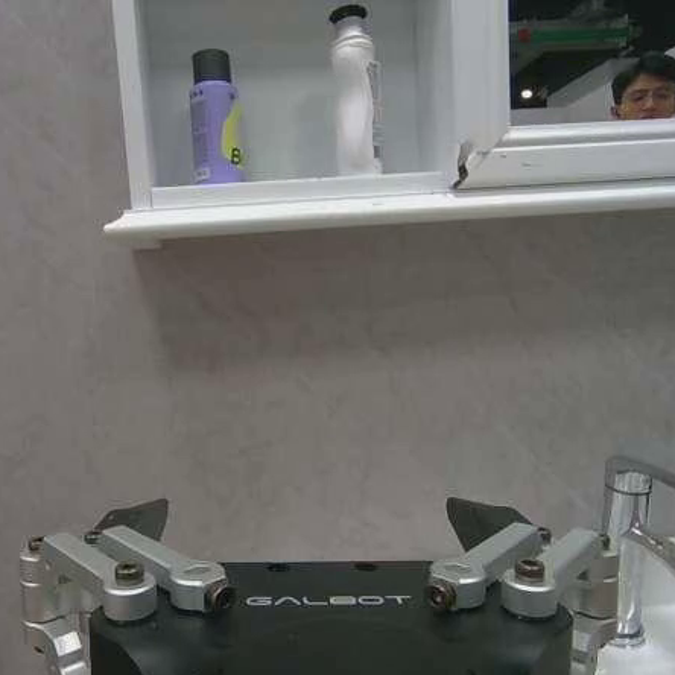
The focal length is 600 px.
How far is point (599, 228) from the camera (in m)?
0.62
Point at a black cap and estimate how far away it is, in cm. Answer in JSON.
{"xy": [212, 64], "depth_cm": 51.4}
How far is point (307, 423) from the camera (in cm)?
62.8
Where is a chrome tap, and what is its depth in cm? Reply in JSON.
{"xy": [631, 478], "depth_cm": 56.4}
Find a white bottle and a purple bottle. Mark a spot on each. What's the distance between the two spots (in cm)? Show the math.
White bottle: pixel (354, 52), depth ≈ 50.3 cm
Purple bottle: pixel (216, 107), depth ≈ 51.3 cm
Offset in the image plane ≈ 12.6 cm
Depth offset = 51.3 − 50.3 = 1.0 cm
Straight-line distance = √(offset in the image plane² + depth offset²) = √(12.6² + 1.0²) = 12.6 cm
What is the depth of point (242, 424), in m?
0.62
